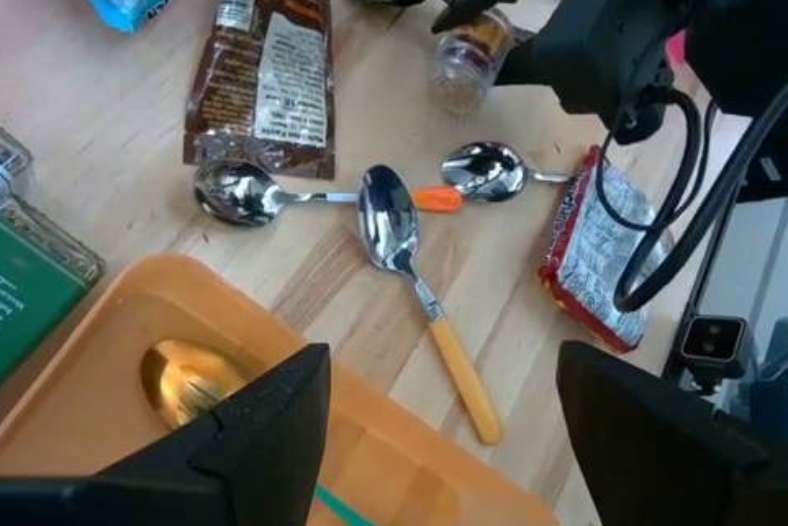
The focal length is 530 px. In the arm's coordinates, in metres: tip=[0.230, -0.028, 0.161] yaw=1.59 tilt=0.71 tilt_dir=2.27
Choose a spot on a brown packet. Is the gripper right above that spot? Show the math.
Brown packet: at (258, 120)
Going straight down, the gripper lands at: (219, 333)
Gap right in the image ~ 0.015 m
Gap up in the image ~ 0.108 m
Image right, in the arm's axes = (cos(yaw), sin(yaw)) = (cos(1.59), sin(1.59)) = (-0.019, 1.000)
Image up, in the arm's axes = (-sin(yaw), cos(yaw)) = (-1.000, -0.019)
Move = gap right * image right + gap up * image up = 0.015 * (-0.019, 1.000) + 0.108 * (-1.000, -0.019) = (-0.108, 0.013) m
Goal = tip + move = (0.230, -0.028) + (-0.108, 0.013) = (0.122, -0.015) m
Distance to move = sqrt((-0.108)**2 + 0.013**2) = 0.109 m
Lined up (within 0.02 m)? 0.109 >= 0.02, so no
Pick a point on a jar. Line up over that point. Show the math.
Jar: at (477, 43)
Going straight down, the gripper lands at: (219, 333)
Gap right in the image ~ 0.132 m
Gap up in the image ~ 0.165 m
Image right, in the arm's axes = (cos(yaw), sin(yaw)) = (cos(1.59), sin(1.59)) = (-0.019, 1.000)
Image up, in the arm's axes = (-sin(yaw), cos(yaw)) = (-1.000, -0.019)
Move = gap right * image right + gap up * image up = 0.132 * (-0.019, 1.000) + 0.165 * (-1.000, -0.019) = (-0.168, 0.129) m
Goal = tip + move = (0.230, -0.028) + (-0.168, 0.129) = (0.062, 0.101) m
Distance to move = sqrt((-0.168)**2 + 0.129**2) = 0.212 m
Lined up before moving (within 0.02 m)? 0.212 >= 0.02, so no
